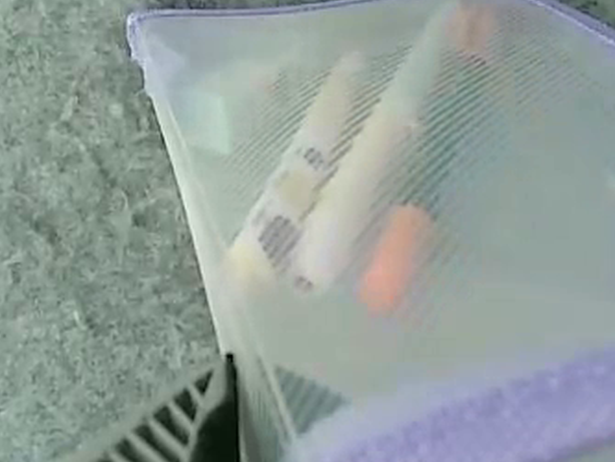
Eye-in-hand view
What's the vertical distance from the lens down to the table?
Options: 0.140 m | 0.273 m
0.273 m
